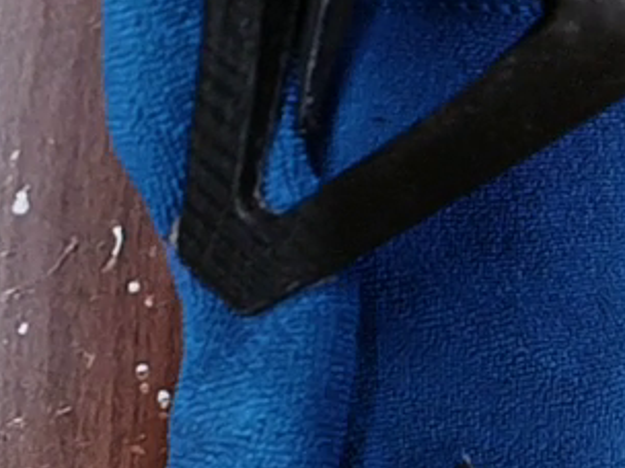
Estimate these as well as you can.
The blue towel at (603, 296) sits 5.2 in from the camera.
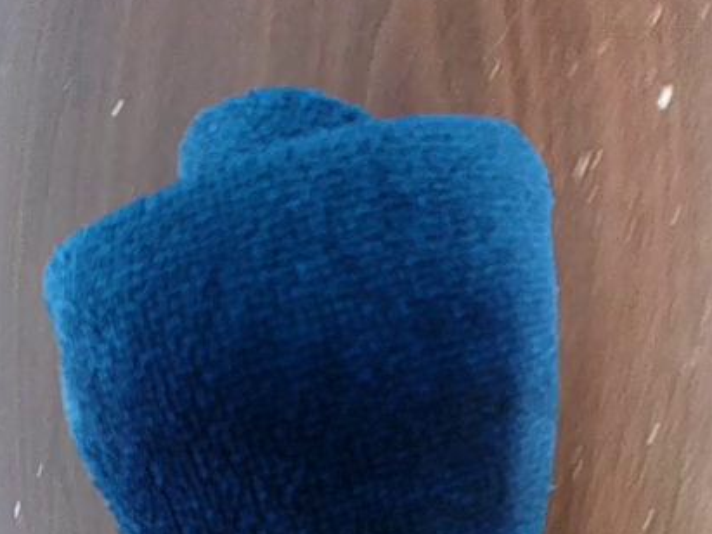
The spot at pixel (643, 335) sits 5.1 in from the camera.
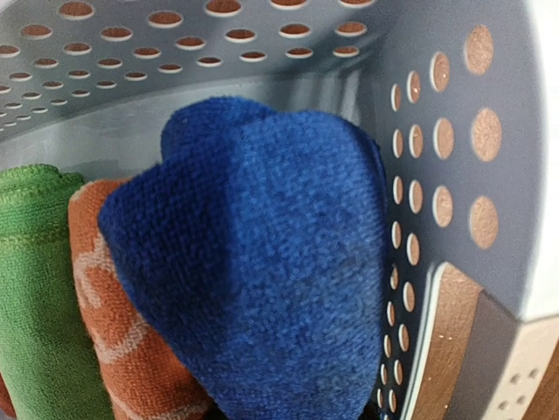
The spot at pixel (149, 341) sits 2.4 in from the camera.
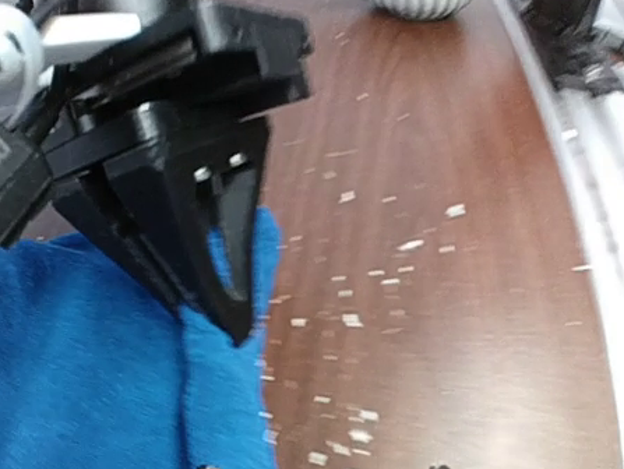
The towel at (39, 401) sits 6.1 in from the camera.
